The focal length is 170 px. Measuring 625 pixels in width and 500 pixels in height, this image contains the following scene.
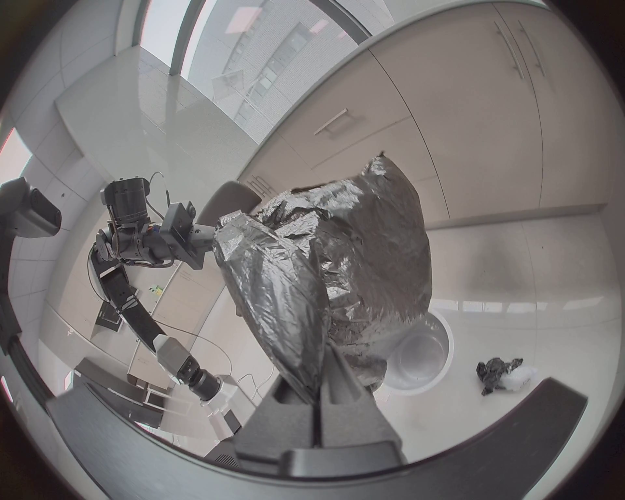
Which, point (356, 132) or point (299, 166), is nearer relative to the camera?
point (356, 132)

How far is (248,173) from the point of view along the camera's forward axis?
889 mm

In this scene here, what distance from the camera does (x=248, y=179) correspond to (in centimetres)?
93.8

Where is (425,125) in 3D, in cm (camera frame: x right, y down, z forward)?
(32.5, -35.6, 35.9)

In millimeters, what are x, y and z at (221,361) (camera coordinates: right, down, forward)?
(-865, 1065, 1315)

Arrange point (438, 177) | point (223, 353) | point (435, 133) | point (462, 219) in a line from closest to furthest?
point (435, 133) → point (438, 177) → point (462, 219) → point (223, 353)

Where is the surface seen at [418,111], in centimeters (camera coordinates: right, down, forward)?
(29.4, -38.2, 33.3)

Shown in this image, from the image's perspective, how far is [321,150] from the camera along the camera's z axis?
0.595 m

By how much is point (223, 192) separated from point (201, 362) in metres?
2.049

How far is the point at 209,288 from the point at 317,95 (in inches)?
106.71

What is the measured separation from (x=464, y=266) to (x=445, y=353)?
0.347m

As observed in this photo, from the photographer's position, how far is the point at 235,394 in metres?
0.363

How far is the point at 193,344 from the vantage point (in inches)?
83.52

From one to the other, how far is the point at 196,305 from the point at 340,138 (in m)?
2.764

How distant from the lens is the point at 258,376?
92.5 cm

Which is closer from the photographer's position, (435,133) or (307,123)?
(435,133)

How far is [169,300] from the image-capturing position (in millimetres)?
1915

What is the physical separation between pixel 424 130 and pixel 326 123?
1.028ft

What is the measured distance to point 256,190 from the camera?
993 mm

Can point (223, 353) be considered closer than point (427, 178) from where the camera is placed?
No

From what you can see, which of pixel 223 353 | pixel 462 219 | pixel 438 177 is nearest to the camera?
pixel 438 177

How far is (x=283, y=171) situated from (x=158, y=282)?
2478 mm

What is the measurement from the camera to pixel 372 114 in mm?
403
